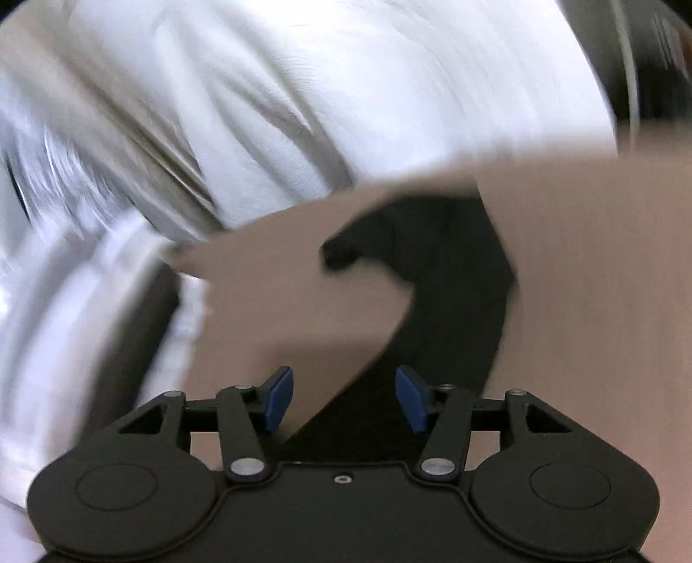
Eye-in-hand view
the surface at (332, 316) camera distance ... 311 millimeters
depth of the surface at (88, 132) ... 640 millimeters
depth reading for the surface at (113, 83) ... 656 millimeters
front-most of the surface at (371, 133), the surface at (387, 325) ... the surface at (387, 325)
the surface at (122, 72) depth estimate ... 683 millimeters
the surface at (484, 176) distance from lens ... 313 millimeters
